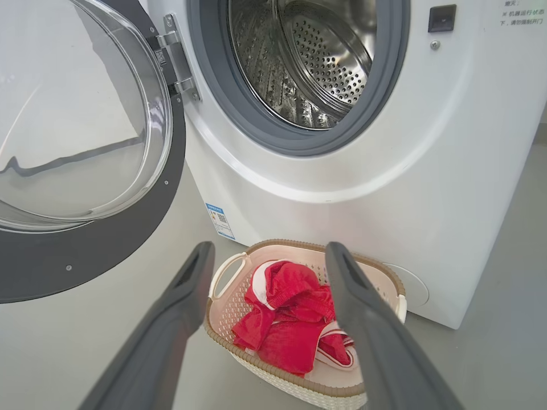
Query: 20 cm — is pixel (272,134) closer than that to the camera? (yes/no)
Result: No.
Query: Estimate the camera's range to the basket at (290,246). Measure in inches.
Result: 20 in.
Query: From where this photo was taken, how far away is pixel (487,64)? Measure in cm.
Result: 24 cm.
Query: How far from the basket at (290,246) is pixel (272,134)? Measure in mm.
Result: 200 mm.
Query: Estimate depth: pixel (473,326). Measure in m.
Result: 0.45 m.
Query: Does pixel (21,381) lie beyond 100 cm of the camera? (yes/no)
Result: No.
